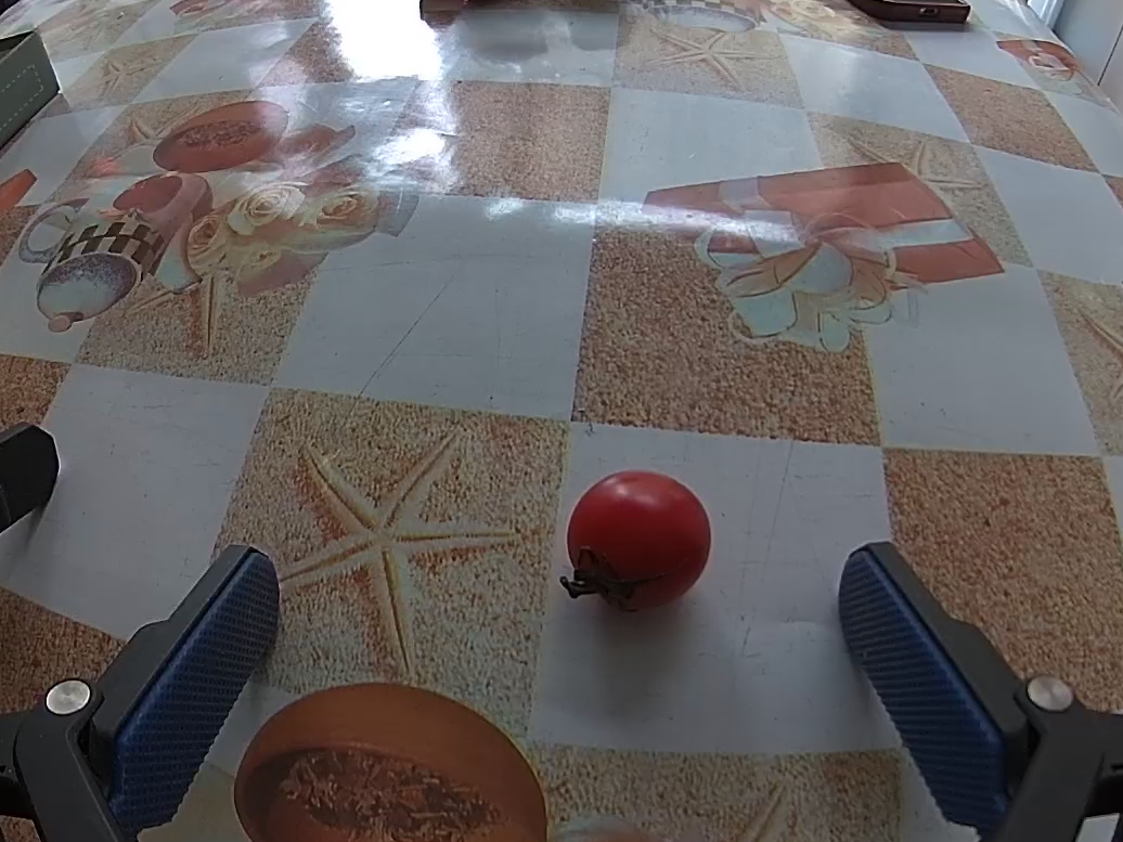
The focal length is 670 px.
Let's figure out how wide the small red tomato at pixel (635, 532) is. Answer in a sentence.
Measured across, the small red tomato at pixel (635, 532) comes to 2.2 centimeters.
